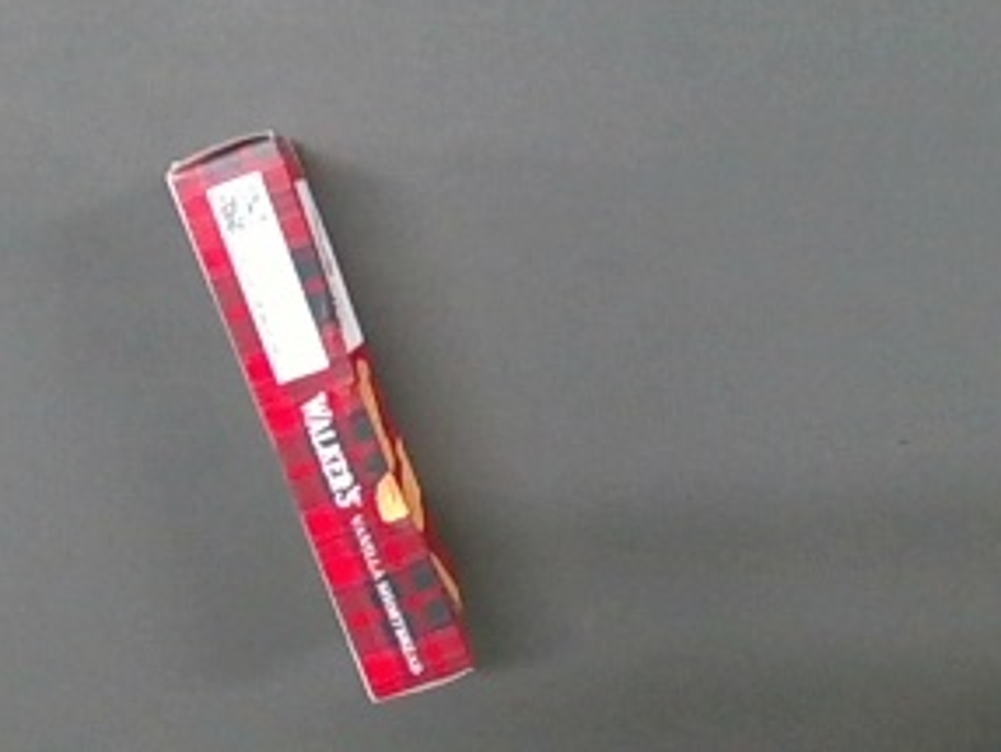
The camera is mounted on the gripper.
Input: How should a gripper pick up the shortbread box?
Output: Grip it gently across its narrow sides so the carton isn't crushed and the biscuits don't break.
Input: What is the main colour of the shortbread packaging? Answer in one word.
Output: Red
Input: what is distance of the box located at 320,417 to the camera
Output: 48.9 centimeters
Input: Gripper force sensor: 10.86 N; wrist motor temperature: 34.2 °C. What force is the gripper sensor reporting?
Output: The gripper force sensor reports 10.86 N.
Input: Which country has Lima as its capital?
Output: Peru
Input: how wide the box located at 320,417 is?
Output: 4.2 centimeters
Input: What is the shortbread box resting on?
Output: A plain grey surface
